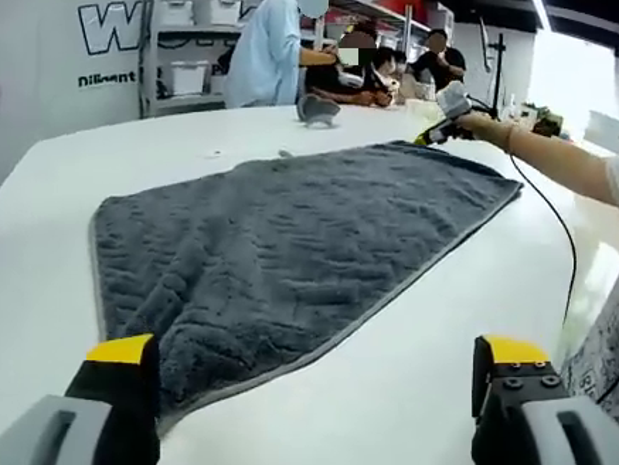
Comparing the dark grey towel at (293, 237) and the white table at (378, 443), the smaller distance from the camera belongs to the white table.
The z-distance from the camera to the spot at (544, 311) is 208 mm.
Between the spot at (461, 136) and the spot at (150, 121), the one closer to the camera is the spot at (461, 136).
